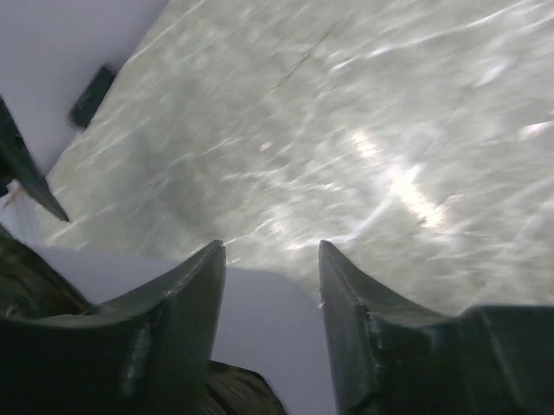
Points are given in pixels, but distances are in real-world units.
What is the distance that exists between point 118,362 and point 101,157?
578 mm

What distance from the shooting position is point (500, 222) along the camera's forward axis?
268 mm

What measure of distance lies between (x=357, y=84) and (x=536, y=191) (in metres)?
0.186

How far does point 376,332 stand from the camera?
6.4 centimetres

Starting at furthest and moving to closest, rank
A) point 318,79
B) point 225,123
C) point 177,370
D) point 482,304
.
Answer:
point 225,123 > point 318,79 > point 482,304 > point 177,370

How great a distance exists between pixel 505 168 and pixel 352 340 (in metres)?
0.254

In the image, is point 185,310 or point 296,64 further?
point 296,64

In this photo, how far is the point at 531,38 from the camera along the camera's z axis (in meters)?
0.276

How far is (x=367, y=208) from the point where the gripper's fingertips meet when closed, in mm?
195

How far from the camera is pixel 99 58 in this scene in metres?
0.579

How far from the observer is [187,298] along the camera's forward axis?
9.8 cm

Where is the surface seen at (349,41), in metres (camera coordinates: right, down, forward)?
(0.070, -0.175, 0.359)

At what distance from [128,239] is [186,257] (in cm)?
12.1

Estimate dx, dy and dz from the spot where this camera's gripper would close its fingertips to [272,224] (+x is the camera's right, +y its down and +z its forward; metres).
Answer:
(-0.007, 0.002, 0.225)

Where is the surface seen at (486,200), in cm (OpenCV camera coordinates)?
(16.6, -0.4, 27.5)

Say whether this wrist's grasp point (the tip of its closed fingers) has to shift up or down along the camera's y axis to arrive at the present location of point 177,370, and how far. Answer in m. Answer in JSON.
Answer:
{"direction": "down", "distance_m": 0.025}

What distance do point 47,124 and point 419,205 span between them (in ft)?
2.141

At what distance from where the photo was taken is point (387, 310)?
7.5 cm

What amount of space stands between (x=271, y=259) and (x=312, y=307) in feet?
0.221

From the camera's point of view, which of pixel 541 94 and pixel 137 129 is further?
pixel 137 129

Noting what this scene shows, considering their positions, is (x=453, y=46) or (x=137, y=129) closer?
(x=453, y=46)

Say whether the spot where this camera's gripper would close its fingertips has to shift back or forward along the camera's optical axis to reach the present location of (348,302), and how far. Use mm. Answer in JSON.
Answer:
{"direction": "back", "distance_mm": 59}

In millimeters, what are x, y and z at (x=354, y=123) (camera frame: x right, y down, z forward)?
(72, -83, 343)

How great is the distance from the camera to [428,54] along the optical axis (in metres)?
0.315

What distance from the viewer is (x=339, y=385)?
0.106m

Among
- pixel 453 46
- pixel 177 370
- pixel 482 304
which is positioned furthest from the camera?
pixel 453 46

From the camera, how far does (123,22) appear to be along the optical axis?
55.6 cm
